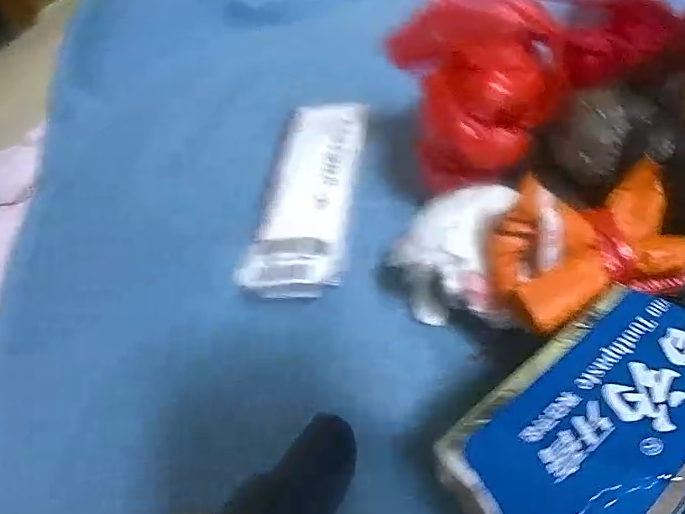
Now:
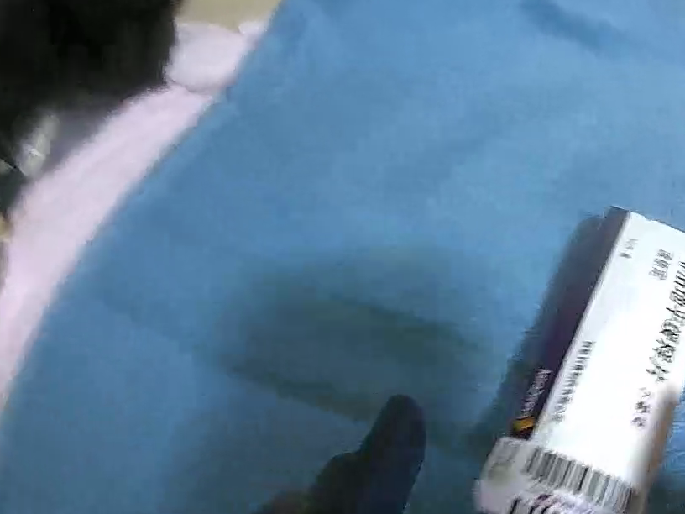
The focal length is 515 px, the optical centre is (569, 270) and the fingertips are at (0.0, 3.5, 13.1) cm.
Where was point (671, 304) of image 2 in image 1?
[334, 144]
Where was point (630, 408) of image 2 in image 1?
[315, 204]
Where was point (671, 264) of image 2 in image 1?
[333, 124]
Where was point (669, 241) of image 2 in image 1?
[331, 112]
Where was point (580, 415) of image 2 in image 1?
[285, 219]
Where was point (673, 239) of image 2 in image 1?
[334, 110]
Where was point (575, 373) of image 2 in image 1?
[279, 201]
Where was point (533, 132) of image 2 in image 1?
[247, 97]
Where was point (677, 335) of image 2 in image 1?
[339, 159]
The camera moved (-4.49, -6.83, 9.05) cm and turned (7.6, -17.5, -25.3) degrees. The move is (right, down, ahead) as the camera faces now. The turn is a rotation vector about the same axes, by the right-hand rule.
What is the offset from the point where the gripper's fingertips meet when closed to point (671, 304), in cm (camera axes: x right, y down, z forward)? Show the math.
Same point in image 1: (334, 144)
Lens distortion: too large to triangulate
Depth by eye ≈ 16.4 cm
Right of the camera = (x - centre x) · depth / focal length = (671 - 569) · 16.4 / 515 = 3.2 cm
Down from the camera = (y - centre y) · depth / focal length = (304 - 270) · 16.4 / 515 = 1.1 cm
From the fingertips = (right, down, depth) - fingertips = (3.2, 1.1, 16.4) - (0.0, 3.5, 13.1) = (3.2, -2.4, 3.3) cm
Between the fingers? no
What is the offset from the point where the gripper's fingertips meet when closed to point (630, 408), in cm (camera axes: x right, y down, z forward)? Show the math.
Same point in image 1: (315, 204)
Lens distortion: too large to triangulate
Depth by eye ≈ 13.7 cm
Right of the camera ≈ 1.7 cm
Down from the camera ≈ 3.8 cm
From the fingertips = (right, down, depth) - fingertips = (1.7, 3.8, 13.7) - (0.0, 3.5, 13.1) = (1.7, 0.3, 0.6) cm
Between the fingers? maybe
